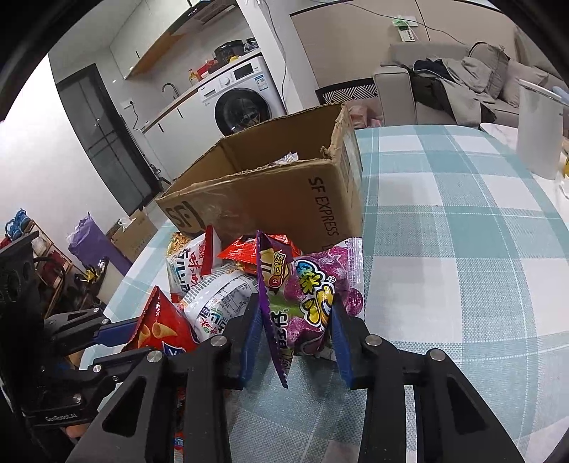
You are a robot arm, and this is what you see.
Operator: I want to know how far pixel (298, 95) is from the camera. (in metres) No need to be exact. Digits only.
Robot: 1.3
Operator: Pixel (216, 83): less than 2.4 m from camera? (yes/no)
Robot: Yes.
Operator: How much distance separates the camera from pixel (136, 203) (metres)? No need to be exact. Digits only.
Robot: 2.2
